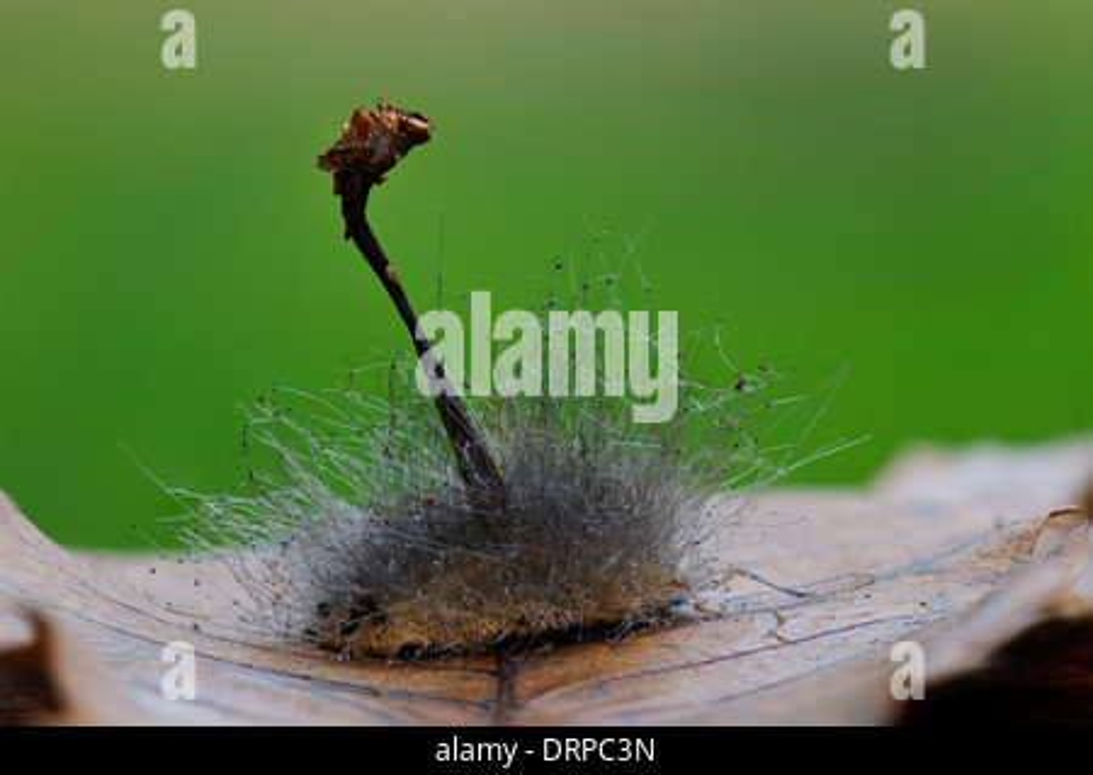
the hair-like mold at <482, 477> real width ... 41 millimetres
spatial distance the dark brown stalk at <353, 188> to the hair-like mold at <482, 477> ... 20 millimetres
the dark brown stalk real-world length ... 26 millimetres
